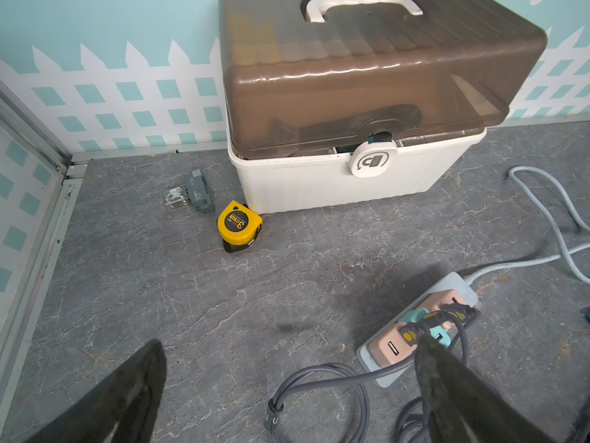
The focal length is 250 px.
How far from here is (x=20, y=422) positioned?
0.269 m

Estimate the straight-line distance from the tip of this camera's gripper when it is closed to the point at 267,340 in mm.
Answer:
244

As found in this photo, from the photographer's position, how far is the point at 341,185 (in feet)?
1.126

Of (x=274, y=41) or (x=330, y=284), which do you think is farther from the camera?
(x=330, y=284)

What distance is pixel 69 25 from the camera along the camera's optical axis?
0.303 m

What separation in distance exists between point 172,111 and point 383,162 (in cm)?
36.4

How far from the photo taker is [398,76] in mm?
231

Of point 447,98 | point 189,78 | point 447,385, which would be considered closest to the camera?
point 447,385

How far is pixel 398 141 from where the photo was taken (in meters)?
0.287

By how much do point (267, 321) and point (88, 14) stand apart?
1.421 ft

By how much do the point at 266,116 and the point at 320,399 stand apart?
301mm

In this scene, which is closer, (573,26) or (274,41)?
(274,41)

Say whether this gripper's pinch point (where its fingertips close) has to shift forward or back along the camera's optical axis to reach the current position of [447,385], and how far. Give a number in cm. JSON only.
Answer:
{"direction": "back", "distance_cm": 1.8}

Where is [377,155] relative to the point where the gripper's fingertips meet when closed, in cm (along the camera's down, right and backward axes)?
(-11.7, 9.5, -18.2)

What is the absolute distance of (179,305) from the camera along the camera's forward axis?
0.331 metres

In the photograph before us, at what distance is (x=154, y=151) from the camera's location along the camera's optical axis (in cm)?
46.0

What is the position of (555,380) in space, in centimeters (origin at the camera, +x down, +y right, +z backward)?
(18.5, 32.2, -32.1)

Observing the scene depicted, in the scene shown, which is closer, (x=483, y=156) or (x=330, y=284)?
(x=330, y=284)

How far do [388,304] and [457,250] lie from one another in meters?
0.145

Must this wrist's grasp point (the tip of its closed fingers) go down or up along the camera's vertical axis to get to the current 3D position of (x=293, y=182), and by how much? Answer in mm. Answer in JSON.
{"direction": "up", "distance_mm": 95}

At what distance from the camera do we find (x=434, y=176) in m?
0.385

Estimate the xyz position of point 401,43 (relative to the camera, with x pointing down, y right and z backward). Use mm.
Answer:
(-156, 99, -230)

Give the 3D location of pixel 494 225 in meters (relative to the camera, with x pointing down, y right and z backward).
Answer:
(0.005, 0.328, -0.418)

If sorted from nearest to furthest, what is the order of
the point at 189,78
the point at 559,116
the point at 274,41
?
the point at 274,41
the point at 189,78
the point at 559,116

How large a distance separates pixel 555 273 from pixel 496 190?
145 mm

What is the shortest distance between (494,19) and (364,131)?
16.8 centimetres

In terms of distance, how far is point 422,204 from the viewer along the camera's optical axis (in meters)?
0.428
